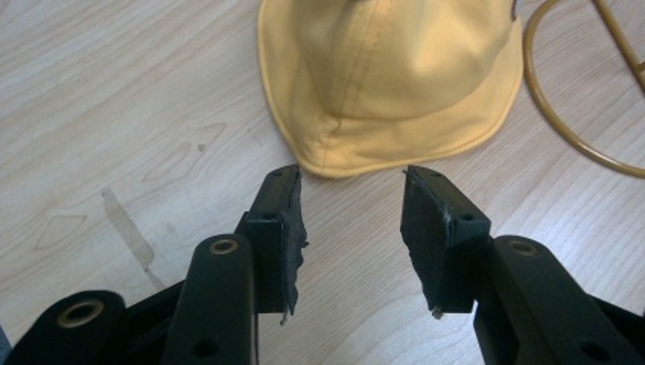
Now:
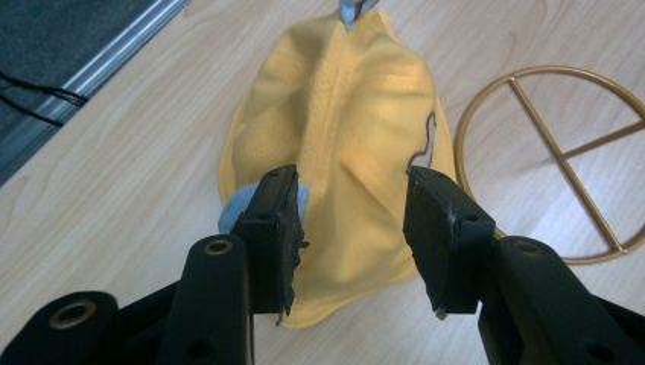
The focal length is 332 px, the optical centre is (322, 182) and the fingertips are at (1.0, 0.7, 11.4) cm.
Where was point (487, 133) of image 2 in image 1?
[560, 33]
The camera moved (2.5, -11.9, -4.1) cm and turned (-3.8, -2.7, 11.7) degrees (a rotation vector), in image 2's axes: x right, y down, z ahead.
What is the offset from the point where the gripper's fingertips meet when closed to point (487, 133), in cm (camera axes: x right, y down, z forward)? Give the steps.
Match in image 1: (560, 33)
Lens distortion: small
Without the rotation = (560, 33) rotated by (3.8, 2.7, -11.7) degrees = (554, -51)
Parallax in y = -51 - 133 = -184 px
Pixels from centre = -51 - 182 = -233 px
Depth = (focal length · move down - pixels from centre · move ahead) / parallax = (332 · (-11.9) - (-233) · (-4.1)) / (-184) = (-3950.8 - 955.3) / (-184) = -4906.1 / (-184) = 26.7 cm
Right of the camera = (x - centre x) · depth / focal length = (487 - 322) · 26.7 / 332 = 13.3 cm
Down from the camera = (y - centre y) · depth / focal length = (133 - 182) · 26.7 / 332 = -3.9 cm
Offset = (right, down, depth) - fingertips = (13.3, -3.9, 26.7) - (1.0, 0.7, 11.4) = (12.3, -4.6, 15.3) cm
Is that point where the fingertips would close? no
